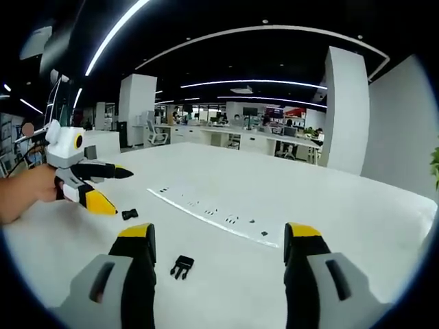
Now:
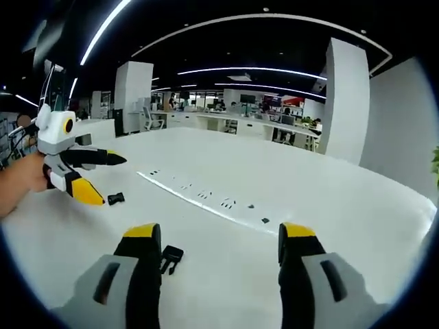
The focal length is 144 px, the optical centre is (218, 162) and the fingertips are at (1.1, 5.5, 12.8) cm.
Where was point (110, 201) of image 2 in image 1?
[124, 217]
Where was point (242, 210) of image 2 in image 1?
[244, 224]
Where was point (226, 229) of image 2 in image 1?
[231, 242]
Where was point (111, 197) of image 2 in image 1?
[125, 212]
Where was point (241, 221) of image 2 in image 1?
[244, 234]
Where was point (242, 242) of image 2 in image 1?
[245, 252]
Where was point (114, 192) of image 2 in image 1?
[127, 208]
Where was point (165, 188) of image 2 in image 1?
[174, 204]
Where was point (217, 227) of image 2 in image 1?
[223, 240]
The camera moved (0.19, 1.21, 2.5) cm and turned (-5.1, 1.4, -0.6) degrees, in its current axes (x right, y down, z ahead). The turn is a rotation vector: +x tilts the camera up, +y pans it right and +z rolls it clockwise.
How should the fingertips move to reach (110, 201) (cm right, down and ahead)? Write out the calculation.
In image 1: (124, 217)
Lens distortion: too large to triangulate
Depth ≈ 16.7 cm
Right of the camera ≈ -16.6 cm
Down from the camera ≈ 6.0 cm
From the fingertips = (right, down, depth) − fingertips = (-16.6, 6.0, 16.7) − (1.1, 5.5, 12.8) = (-17.7, 0.5, 3.9) cm
If I closed now, would that point be between the fingertips? no
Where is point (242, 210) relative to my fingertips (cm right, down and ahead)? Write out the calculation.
In image 1: (244, 224)
Lens distortion: small
Corrected for the turn = (244, 224) rotated by (5.1, -1.4, 0.6) degrees = (239, 209)
Parallax in x = 239 − 242 = -3 px, too small to triangulate
Depth ≈ 19.8 cm
Right of the camera ≈ 3.4 cm
Down from the camera ≈ 6.8 cm
From the fingertips = (right, down, depth) − fingertips = (3.4, 6.8, 19.8) − (1.1, 5.5, 12.8) = (2.3, 1.3, 7.0) cm
If I closed now, would that point be between the fingertips? no
